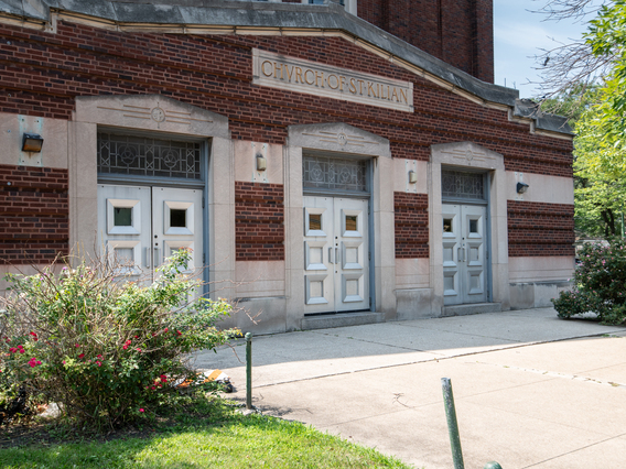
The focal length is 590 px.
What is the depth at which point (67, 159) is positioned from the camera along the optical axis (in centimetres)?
897

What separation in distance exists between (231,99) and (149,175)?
2.03 metres

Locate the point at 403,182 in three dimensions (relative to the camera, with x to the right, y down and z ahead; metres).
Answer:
(1.98, -1.14, 12.85)

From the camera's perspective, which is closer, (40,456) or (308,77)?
(40,456)

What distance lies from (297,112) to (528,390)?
271 inches

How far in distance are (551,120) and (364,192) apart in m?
6.51

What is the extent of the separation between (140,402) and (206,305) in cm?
124

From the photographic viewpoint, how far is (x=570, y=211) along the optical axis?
643 inches

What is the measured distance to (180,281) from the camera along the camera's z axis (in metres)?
5.69

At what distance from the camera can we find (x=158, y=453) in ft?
14.5

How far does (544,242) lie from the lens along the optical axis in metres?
15.6

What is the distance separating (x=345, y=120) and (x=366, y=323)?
4.14 m

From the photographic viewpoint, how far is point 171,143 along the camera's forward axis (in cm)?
1033

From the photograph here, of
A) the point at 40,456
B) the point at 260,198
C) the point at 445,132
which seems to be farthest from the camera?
the point at 445,132

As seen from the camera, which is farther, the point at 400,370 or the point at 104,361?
the point at 400,370

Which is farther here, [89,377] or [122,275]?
[122,275]

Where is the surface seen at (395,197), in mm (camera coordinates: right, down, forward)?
(1768, -795, 12723)

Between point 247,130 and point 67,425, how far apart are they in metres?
6.77

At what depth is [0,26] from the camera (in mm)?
8480

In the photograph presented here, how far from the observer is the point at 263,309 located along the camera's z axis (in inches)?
418

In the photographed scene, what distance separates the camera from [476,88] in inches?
557

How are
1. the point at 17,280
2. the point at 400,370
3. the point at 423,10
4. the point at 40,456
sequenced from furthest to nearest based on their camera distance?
the point at 423,10
the point at 400,370
the point at 17,280
the point at 40,456

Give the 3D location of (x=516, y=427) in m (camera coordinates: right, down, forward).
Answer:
(1.78, 1.69, 5.17)
